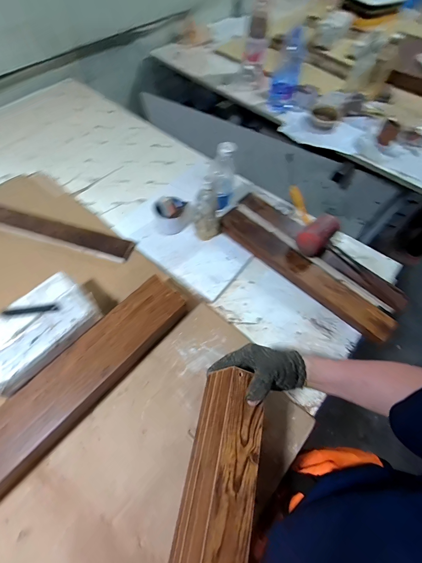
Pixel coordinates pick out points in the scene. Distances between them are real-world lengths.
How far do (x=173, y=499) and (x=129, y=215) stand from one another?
633mm

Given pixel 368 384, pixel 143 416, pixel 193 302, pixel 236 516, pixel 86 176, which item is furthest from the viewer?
pixel 86 176

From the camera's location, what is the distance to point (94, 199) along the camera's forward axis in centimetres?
82.0

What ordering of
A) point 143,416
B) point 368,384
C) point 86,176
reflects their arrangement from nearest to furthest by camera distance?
1. point 368,384
2. point 143,416
3. point 86,176

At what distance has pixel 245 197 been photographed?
77.2 centimetres

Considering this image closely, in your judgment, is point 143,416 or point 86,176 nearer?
point 143,416

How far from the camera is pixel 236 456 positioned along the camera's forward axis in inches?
14.21

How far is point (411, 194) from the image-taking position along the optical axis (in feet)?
3.05

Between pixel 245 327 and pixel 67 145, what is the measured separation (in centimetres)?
79.7

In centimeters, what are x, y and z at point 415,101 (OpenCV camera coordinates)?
(85.0, -74.6, 117.1)

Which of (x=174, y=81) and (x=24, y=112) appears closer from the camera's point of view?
(x=24, y=112)

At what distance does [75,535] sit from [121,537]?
0.224ft

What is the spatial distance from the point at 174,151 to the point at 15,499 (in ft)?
2.99

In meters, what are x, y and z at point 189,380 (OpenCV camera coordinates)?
(-0.042, 0.190, 0.541)

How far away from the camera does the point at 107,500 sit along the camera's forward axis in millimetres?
444

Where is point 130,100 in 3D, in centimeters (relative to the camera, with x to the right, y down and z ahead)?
(-39.0, -87.0, 135.9)

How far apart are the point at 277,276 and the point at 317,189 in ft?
2.70

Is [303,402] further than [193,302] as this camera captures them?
No

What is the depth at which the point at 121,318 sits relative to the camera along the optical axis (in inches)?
20.87

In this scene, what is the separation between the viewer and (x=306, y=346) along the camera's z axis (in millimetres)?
599

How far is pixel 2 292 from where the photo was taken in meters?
0.63

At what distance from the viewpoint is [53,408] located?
0.46 m

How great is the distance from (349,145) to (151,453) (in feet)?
3.48
